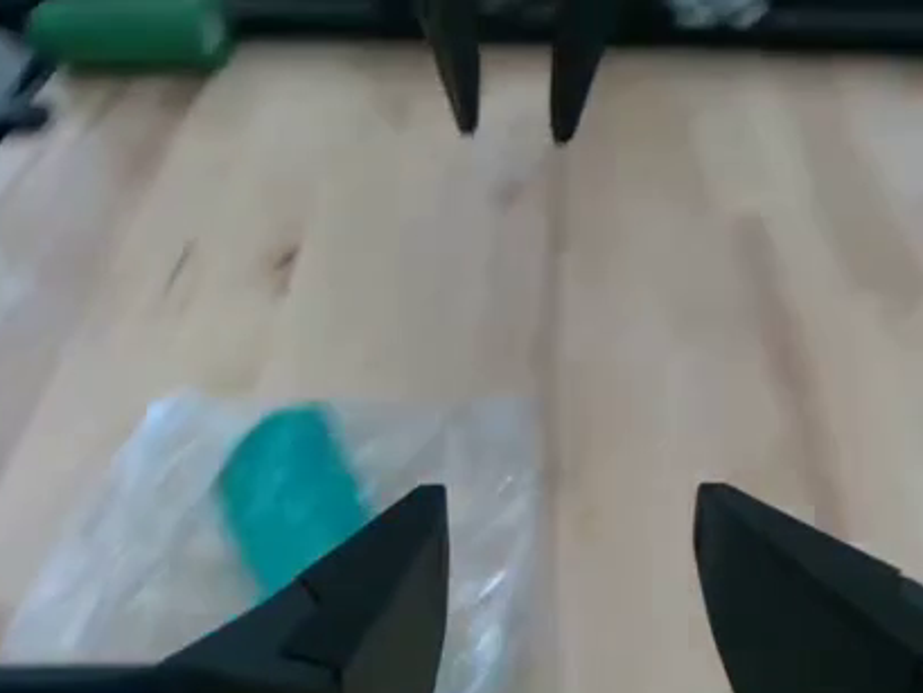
Should the end effector go left or right so it's aligned with the bandage? Answer in a sentence. In the photo, the bandage is found to the left of the gripper.
How far should I advance the hand so its fingertips are level with the bandage? Answer in a sentence. Projected onto the approach axis, the distance from the fingertips to the bandage comes to 4 in.
